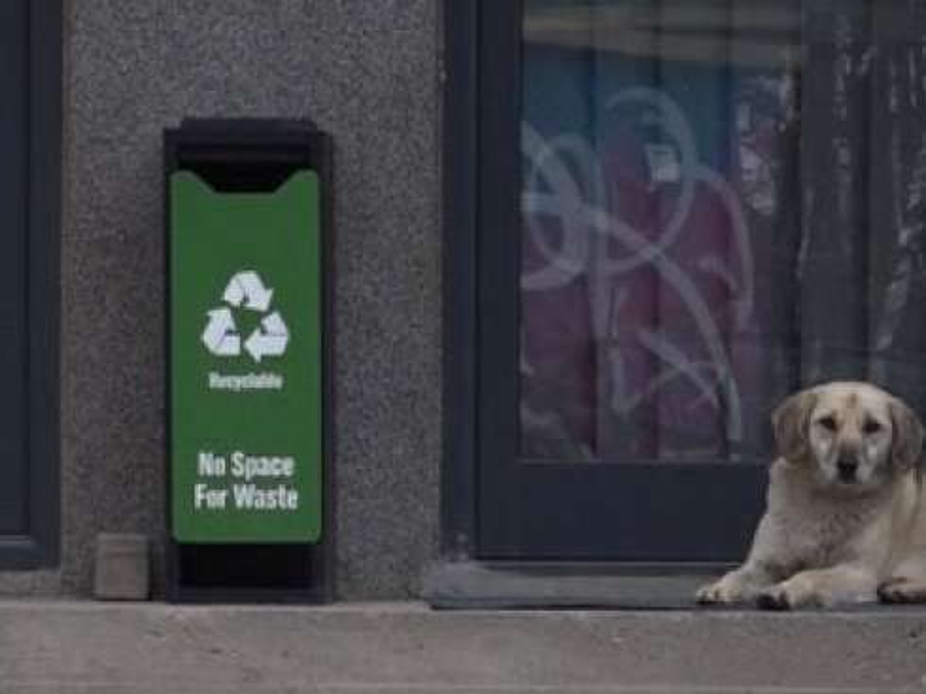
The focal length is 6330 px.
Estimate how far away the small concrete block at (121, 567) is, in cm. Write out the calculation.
Edges: (121, 533), (121, 601)
Physical span ≈ 19.8 cm
Span in pixels = 601 - 533 = 68 px
Depth = focal length × physical span / span in pixels = 6330 × 19.8 / 68 = 1843.1 cm
